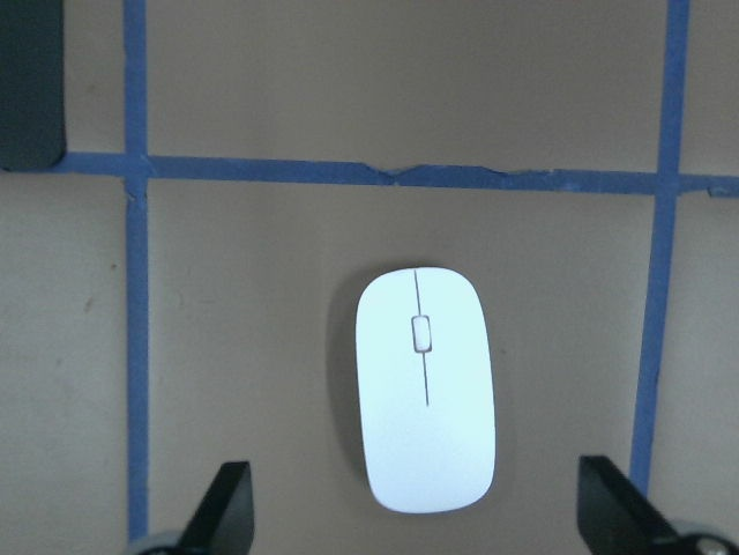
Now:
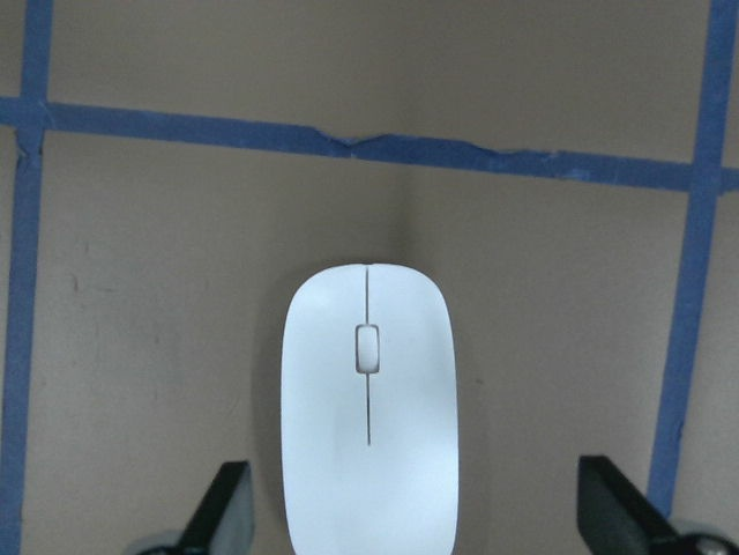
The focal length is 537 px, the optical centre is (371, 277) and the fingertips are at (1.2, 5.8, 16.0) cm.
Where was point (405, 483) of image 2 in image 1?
[455, 434]
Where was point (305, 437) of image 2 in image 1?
[378, 405]
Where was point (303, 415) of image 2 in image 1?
[375, 388]
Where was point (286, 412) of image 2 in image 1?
[362, 385]
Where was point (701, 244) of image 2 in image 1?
[666, 235]
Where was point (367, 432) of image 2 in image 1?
[426, 397]
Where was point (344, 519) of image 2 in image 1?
[411, 465]
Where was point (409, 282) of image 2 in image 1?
[448, 280]
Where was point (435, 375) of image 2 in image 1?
[473, 350]
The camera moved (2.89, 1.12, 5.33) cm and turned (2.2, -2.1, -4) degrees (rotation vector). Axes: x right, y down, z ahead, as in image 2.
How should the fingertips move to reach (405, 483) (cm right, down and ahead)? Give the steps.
Same point in image 1: (455, 434)
Lens distortion: small
Corrected for the turn = (455, 434) rotated by (-2.2, 2.1, 4) degrees = (464, 464)
Disparity in x = 464 - 405 = 59 px
Pixels from centre = 464 - 371 = 93 px
Depth = (focal length · move right - pixels from centre · move ahead) / disparity = (537 · 2.89 - 93 · 5.33) / 59 = (1551.93 - 495.69) / 59 = 1056.24 / 59 = 17.9 cm
Right of the camera = (x - centre x) · depth / focal length = (405 - 371) · 17.9 / 537 = 1.1 cm
Down from the camera = (y - centre y) · depth / focal length = (483 - 277) · 17.9 / 537 = 6.9 cm
Offset = (right, down, depth) - fingertips = (1.1, 6.9, 17.9) - (1.2, 5.8, 16.0) = (-0.1, 1.1, 1.9) cm
Would closing now pinch that exact spot? no
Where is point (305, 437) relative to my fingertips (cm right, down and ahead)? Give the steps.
Same point in image 1: (378, 405)
Lens distortion: small
Corrected for the turn = (378, 405) rotated by (-2.2, 2.1, 4) degrees = (388, 428)
Disparity in x = 388 - 305 = 83 px
Pixels from centre = 388 - 371 = 17 px
Depth = (focal length · move right - pixels from centre · move ahead) / disparity = (537 · 2.89 - 17 · 5.33) / 83 = (1551.93 - 90.61) / 83 = 1461.32 / 83 = 17.6 cm
Right of the camera = (x - centre x) · depth / focal length = (305 - 371) · 17.6 / 537 = -2.2 cm
Down from the camera = (y - centre y) · depth / focal length = (437 - 277) · 17.6 / 537 = 5.2 cm
Offset = (right, down, depth) - fingertips = (-2.2, 5.2, 17.6) - (1.2, 5.8, 16.0) = (-3.4, -0.6, 1.6) cm
Would closing now pinch that exact spot? no
